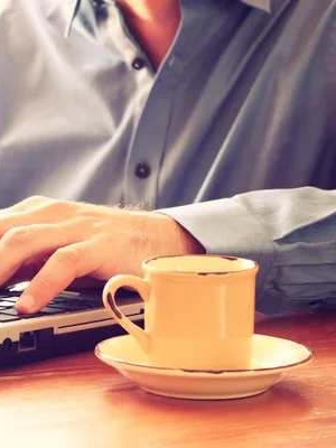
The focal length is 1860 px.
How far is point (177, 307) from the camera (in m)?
1.037
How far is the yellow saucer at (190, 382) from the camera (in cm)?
102.1
